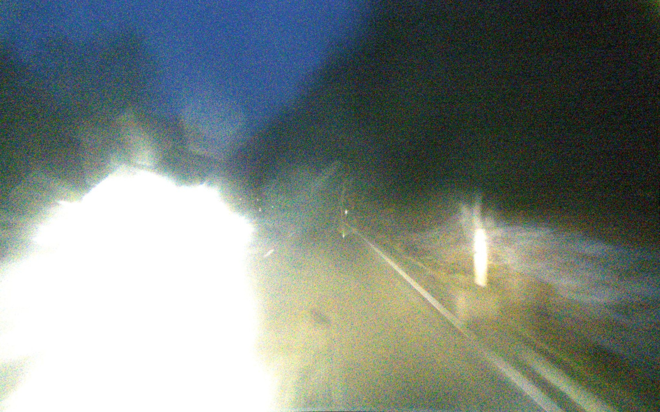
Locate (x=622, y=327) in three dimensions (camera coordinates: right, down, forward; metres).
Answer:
(3.62, 1.51, 7.00)

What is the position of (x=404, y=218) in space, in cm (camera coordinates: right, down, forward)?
(562, 124, 4524)

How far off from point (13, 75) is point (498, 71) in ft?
106

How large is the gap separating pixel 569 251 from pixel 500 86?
10322 millimetres

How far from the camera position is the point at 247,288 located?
1029cm

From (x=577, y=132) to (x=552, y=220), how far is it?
3241mm

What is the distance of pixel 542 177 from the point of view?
58.3 feet

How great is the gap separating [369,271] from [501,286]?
3.46m

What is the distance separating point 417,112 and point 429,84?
351 centimetres

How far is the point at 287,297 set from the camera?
945 centimetres

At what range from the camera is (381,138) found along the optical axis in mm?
45565

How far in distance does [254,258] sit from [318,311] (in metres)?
7.96

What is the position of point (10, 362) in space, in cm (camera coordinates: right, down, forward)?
(-315, 148, 538)

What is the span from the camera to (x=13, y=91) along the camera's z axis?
37.3 m

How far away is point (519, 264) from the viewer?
40.4ft

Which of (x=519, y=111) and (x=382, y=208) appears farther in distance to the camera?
(x=382, y=208)

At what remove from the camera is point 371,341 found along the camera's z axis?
6524 mm

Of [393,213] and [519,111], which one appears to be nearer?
[519,111]

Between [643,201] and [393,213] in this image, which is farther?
[393,213]

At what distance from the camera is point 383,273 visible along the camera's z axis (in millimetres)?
12581

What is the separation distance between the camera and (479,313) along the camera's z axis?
745 cm

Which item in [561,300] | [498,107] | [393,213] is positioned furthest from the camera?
[393,213]

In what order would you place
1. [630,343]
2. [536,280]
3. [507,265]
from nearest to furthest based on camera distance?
[630,343]
[536,280]
[507,265]
